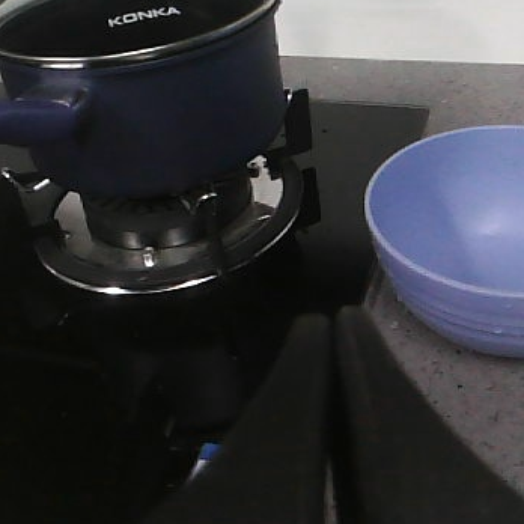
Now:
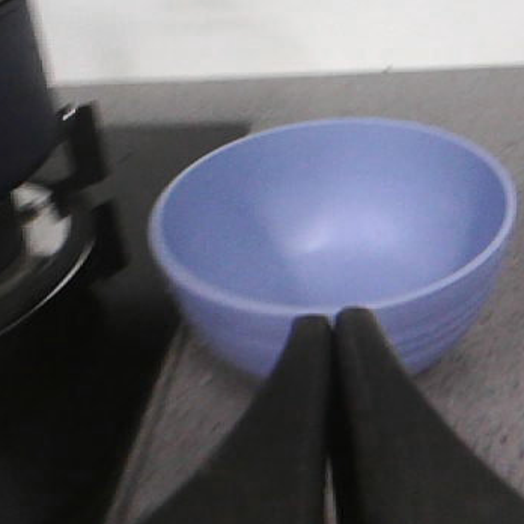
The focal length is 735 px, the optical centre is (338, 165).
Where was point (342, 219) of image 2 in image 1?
[513, 209]
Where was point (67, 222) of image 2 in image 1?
[281, 181]
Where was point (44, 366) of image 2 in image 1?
[269, 299]
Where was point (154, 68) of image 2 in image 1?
[346, 48]
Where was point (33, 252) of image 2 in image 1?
[259, 204]
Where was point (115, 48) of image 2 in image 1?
[315, 29]
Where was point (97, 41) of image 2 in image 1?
[300, 21]
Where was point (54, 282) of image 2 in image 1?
[277, 230]
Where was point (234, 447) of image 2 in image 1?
on the gripper
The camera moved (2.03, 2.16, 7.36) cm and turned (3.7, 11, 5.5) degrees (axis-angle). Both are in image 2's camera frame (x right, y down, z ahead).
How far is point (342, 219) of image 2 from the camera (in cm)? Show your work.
In image 1: (513, 209)
Lens distortion: small
With the camera's turn undone = (513, 209) rotated by (-3.7, -11, -5.5) degrees = (375, 245)
Parallax in x = 375 - 342 = 33 px
Pixels from centre = 375 - 338 = 37 px
Depth = (focal length * move right - pixels from centre * move ahead) / parallax = (735 * 2.03 - 37 * 7.36) / 33 = (1492.05 - 272.32) / 33 = 1219.73 / 33 = 37.0 cm
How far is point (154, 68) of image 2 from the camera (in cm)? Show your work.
In image 1: (346, 48)
Lens distortion: small
With the camera's turn undone = (346, 48) rotated by (-3.7, -11, -5.5) degrees = (195, 101)
Parallax in x = 195 - 154 = 41 px
Pixels from centre = 195 - 338 = -143 px
Depth = (focal length * move right - pixels from centre * move ahead) / parallax = (735 * 2.03 - (-143) * 7.36) / 41 = (1492.05 - (-1052.48)) / 41 = 2544.53 / 41 = 62.1 cm
